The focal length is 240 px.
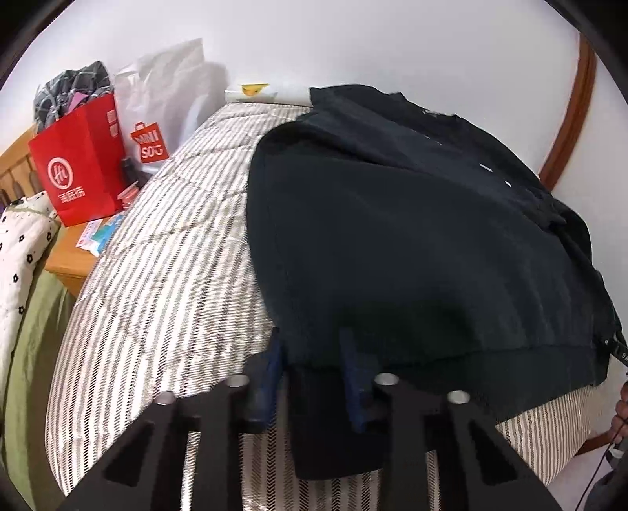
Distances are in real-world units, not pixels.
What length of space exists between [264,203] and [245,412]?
133 mm

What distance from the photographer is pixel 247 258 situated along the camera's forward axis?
0.157 metres

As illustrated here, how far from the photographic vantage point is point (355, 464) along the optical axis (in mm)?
89

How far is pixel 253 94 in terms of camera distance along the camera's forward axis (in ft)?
1.250

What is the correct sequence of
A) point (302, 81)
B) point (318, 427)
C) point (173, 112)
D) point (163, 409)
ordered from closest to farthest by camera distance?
point (163, 409), point (318, 427), point (173, 112), point (302, 81)

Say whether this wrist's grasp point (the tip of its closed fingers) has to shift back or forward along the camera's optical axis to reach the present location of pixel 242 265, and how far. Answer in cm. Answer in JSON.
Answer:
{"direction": "forward", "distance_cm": 2.2}

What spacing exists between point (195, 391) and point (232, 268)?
0.080 metres

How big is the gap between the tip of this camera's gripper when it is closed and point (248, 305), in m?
0.039

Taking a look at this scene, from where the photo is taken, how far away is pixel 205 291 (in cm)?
13.7

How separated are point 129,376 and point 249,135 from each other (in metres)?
0.310

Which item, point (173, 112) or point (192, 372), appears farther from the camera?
point (173, 112)

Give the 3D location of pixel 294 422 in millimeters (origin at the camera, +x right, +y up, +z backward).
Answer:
(-7, -71, -97)

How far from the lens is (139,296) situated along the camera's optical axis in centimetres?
12.7

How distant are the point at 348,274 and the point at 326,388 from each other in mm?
63

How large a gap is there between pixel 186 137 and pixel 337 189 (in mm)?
406

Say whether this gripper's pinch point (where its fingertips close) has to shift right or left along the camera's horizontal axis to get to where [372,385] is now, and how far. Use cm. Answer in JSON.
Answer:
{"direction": "right", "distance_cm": 2.2}

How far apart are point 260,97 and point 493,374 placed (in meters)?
0.545

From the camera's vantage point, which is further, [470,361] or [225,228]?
[225,228]

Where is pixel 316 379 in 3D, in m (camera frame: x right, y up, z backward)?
(0.003, -0.051, -0.106)

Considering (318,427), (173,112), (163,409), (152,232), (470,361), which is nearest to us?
(163,409)

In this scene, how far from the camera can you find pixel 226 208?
0.186 metres

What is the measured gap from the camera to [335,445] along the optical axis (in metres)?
0.093

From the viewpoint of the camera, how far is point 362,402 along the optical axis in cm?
6.9

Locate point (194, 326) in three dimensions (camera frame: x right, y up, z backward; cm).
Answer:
(-6.5, -3.1, -12.2)

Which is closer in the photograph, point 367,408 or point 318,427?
point 367,408

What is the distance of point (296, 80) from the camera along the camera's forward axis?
39.9 centimetres

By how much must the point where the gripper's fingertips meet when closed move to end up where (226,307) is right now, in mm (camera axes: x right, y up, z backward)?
(-48, 14, -2)
